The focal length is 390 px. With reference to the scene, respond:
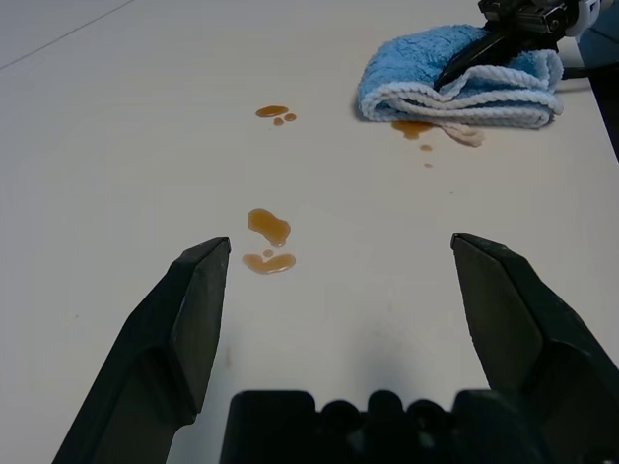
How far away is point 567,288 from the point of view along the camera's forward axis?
206 millimetres

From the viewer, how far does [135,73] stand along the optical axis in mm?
398

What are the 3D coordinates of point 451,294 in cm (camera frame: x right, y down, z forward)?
(7.5, 3.3, 20.5)

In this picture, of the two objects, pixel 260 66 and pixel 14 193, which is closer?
pixel 14 193

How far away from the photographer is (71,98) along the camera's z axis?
0.358 m

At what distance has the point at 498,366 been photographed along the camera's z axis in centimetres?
9.1

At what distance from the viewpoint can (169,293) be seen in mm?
87

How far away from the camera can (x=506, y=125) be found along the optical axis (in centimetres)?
32.2

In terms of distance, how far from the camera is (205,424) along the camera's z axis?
0.161 m

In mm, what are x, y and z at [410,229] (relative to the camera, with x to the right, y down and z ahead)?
(62, -2, 240)

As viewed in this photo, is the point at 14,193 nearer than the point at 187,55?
Yes

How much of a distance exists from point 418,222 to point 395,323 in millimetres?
77

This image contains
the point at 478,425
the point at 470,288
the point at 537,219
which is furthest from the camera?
the point at 537,219

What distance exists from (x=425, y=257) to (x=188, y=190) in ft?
0.530

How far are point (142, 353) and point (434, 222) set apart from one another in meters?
0.206

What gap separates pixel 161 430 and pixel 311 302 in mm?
129

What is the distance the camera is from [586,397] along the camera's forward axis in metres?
0.067

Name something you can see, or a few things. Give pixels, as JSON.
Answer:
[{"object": "water", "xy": [415, 127]}]
